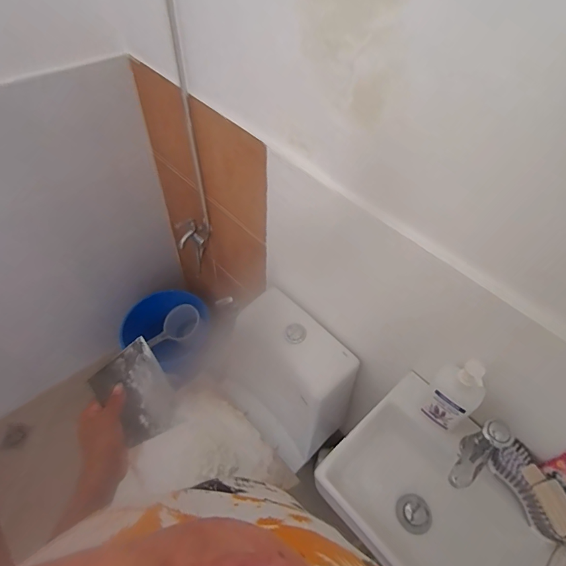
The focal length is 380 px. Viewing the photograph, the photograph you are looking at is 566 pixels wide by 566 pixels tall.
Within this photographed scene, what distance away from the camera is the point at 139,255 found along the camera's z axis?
1.686 m

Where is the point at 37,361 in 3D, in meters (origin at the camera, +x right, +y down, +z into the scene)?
(-1.004, 0.321, 1.563)

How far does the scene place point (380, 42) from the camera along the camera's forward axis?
0.517m

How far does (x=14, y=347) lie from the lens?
58.12 inches

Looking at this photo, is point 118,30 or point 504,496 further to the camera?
point 118,30

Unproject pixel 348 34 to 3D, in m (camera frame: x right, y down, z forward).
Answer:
(0.093, -0.353, 0.541)

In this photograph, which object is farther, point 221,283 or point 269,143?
point 221,283

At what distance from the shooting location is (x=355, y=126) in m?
0.632

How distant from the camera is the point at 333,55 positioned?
578mm

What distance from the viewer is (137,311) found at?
1.628m

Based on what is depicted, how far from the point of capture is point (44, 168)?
1.251 meters

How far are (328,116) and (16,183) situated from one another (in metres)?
1.078

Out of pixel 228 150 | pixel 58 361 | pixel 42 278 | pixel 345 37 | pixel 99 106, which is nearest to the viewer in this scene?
pixel 345 37

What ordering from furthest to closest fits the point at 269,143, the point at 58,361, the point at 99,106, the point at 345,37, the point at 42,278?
the point at 58,361, the point at 42,278, the point at 99,106, the point at 269,143, the point at 345,37

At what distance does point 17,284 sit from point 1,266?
0.333ft

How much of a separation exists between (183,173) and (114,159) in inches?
10.90

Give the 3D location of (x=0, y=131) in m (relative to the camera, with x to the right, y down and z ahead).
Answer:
(-0.804, -0.431, 1.084)

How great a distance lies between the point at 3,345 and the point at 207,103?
1226mm

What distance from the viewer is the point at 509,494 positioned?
0.668m

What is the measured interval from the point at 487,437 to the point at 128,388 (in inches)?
23.75

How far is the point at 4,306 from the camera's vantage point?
1.392 m

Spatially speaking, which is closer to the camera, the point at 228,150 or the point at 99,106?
the point at 228,150

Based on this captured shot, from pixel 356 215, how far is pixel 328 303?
0.846 ft
